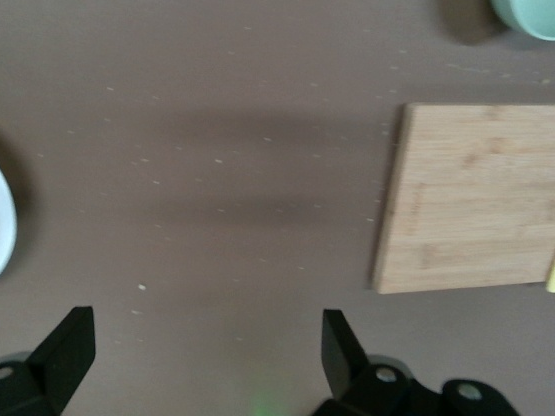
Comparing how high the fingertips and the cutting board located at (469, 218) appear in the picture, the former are lower.
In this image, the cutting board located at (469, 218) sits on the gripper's right.
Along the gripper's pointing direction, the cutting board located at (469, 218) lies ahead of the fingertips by 29 cm.
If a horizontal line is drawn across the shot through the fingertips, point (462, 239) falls above it.
